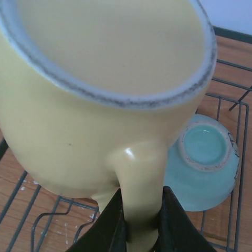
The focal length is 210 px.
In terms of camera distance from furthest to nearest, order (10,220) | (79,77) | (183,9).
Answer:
(10,220) → (183,9) → (79,77)

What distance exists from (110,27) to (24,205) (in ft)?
0.804

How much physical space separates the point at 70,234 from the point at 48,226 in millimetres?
26

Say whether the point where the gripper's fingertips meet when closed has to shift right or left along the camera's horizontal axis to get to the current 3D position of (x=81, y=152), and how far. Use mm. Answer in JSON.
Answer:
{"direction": "left", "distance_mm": 24}

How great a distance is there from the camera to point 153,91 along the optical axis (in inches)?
2.64

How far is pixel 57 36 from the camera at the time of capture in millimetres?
66

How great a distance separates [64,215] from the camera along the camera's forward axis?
0.800 feet

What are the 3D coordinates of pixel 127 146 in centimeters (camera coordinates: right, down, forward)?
(0.1, 0.7, 7.0)

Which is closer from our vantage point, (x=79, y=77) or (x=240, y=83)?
(x=79, y=77)

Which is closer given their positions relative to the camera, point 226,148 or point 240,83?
point 226,148

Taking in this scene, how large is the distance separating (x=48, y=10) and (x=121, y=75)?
32mm

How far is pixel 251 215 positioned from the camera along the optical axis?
0.243 meters

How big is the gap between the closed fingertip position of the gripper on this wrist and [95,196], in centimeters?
2.5

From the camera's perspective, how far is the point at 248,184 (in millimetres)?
260

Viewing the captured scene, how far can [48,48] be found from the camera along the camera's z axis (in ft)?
0.205

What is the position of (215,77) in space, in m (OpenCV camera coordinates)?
(0.150, -0.082, 0.334)

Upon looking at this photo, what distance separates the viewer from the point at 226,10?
0.364 m

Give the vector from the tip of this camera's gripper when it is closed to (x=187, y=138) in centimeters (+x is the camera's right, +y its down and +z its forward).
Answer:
(5.4, -1.9, 10.9)

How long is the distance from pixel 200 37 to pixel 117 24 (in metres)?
0.035

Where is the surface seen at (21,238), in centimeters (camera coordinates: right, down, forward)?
(-11.6, 12.4, 23.4)

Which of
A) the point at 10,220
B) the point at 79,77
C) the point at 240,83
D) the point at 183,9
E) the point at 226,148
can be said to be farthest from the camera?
the point at 240,83

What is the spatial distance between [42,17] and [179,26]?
0.051m

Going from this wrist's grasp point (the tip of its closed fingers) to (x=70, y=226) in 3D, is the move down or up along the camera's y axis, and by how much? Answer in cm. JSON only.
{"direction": "down", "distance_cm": 8.3}

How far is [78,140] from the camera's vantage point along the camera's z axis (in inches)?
2.80

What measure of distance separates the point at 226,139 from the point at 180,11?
0.156m

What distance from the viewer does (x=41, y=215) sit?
24.4 centimetres
